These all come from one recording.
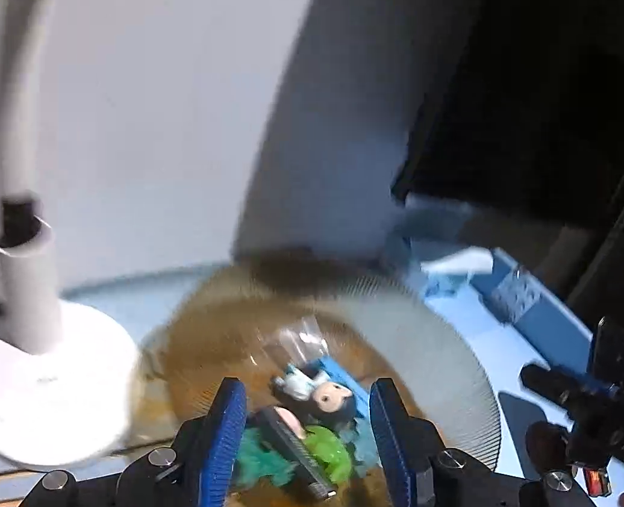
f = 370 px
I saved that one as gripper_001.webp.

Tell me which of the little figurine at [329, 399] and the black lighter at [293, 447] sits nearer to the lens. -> the black lighter
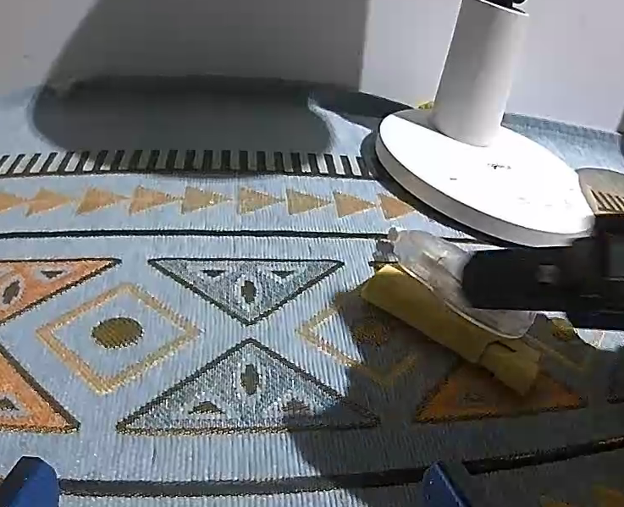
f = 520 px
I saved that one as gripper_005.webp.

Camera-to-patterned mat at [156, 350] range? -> about 178 mm
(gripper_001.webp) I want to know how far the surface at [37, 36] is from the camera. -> about 131 mm
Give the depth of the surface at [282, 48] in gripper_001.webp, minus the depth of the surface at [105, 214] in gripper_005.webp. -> 48 mm
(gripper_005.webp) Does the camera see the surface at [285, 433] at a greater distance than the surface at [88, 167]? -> no
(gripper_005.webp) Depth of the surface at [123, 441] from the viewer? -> about 145 mm
